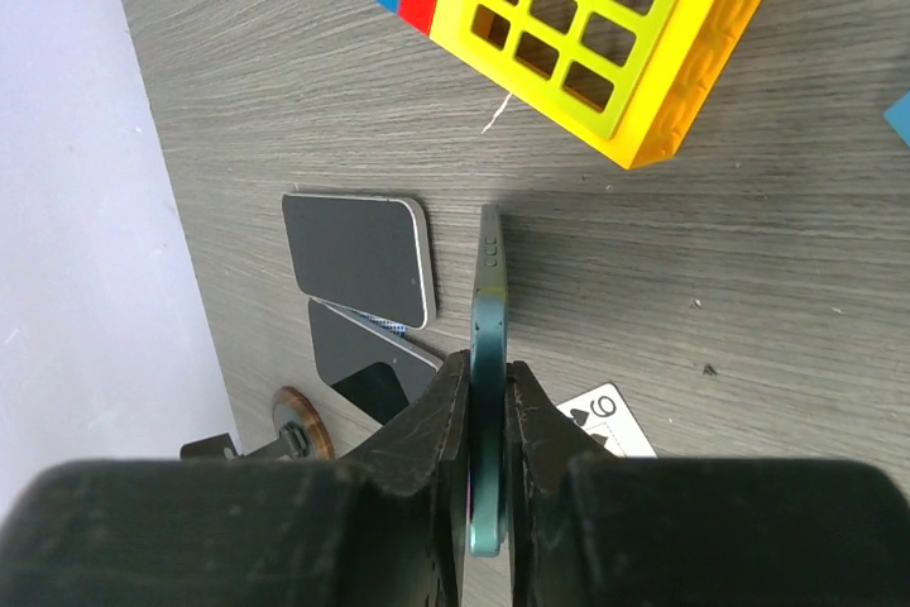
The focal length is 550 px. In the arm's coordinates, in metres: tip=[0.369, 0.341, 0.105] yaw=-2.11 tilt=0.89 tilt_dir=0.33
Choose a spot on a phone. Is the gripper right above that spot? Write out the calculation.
Phone: at (357, 234)
Going straight down, the gripper lands at: (648, 291)
Gap right in the picture ~ -0.177 m
Gap up in the picture ~ -0.004 m
Picture right, in the arm's axes = (cos(yaw), sin(yaw)) = (cos(-2.11), sin(-2.11)) = (-0.513, -0.858)
Picture up, in the arm's axes = (-sin(yaw), cos(yaw)) = (0.858, -0.513)
Move = gap right * picture right + gap up * picture up = -0.177 * (-0.513, -0.858) + (-0.004) * (0.858, -0.513) = (0.087, 0.154) m
Target = tip + move = (0.369, 0.341) + (0.087, 0.154) = (0.456, 0.495) m
Length of the move = sqrt(0.087**2 + 0.154**2) = 0.177 m
Lined up (within 0.02 m)? 0.177 >= 0.02, so no
